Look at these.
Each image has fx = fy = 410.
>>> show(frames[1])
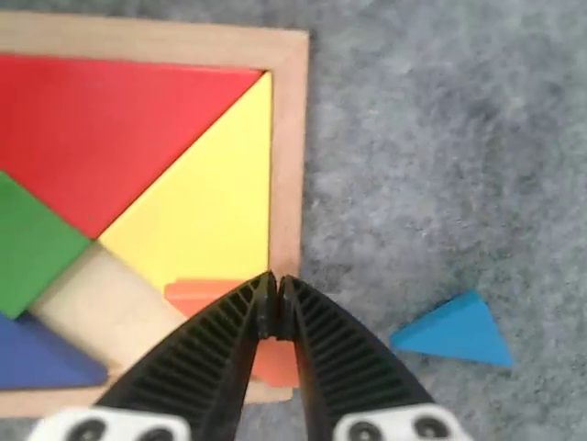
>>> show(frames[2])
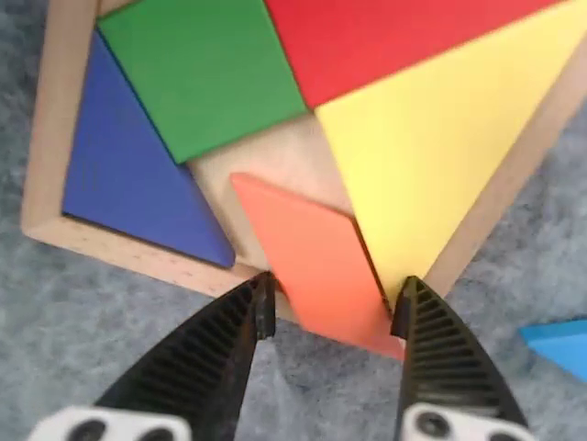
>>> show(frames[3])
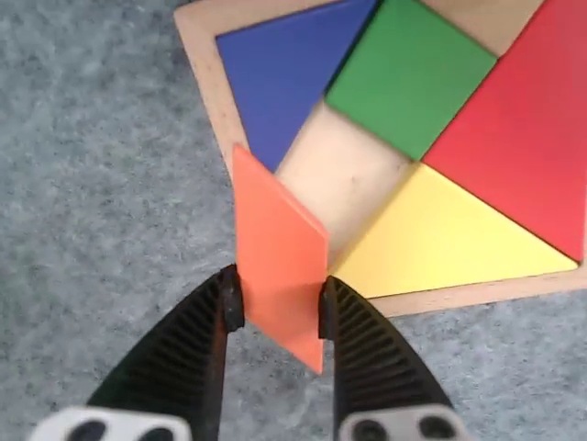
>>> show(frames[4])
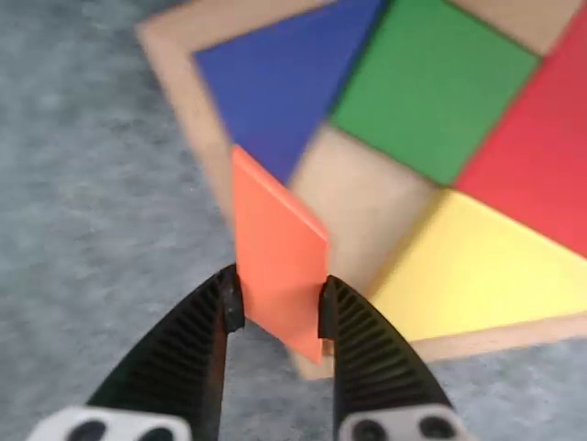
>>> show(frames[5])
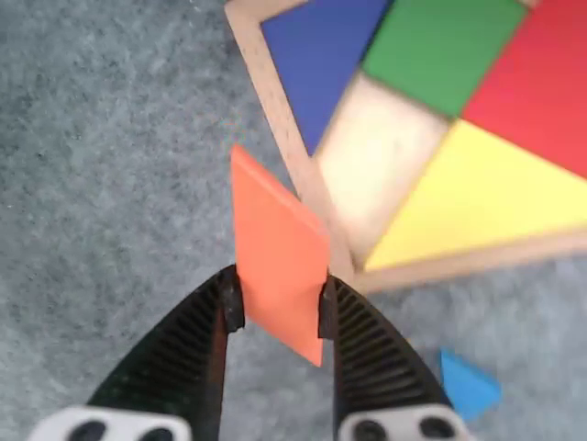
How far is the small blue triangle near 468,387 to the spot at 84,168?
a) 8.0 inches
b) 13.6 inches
a
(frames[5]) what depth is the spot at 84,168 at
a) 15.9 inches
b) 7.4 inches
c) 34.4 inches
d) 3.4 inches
b
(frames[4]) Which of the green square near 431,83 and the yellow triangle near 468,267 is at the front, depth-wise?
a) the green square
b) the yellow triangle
a
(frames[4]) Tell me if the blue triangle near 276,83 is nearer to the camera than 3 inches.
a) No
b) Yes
a
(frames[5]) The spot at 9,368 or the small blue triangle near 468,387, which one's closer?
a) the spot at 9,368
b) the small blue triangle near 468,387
b
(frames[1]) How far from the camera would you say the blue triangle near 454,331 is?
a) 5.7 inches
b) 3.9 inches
a
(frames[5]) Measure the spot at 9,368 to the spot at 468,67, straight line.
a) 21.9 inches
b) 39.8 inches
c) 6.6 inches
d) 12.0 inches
d
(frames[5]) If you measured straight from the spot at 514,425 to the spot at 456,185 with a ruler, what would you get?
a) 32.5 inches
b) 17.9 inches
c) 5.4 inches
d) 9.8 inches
c
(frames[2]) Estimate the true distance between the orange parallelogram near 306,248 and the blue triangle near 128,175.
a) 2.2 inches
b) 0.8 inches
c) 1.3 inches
a
